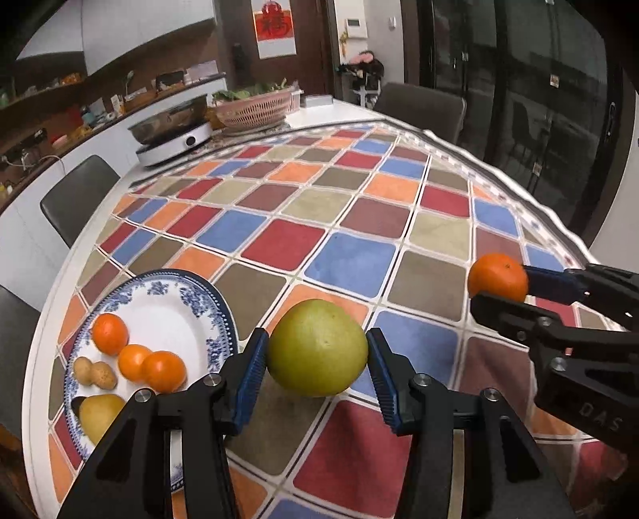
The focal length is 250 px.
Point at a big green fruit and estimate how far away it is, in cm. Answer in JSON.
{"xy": [318, 348], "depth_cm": 10.2}
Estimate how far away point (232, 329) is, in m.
0.167
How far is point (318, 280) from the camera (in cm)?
21.1
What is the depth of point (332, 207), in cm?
28.5
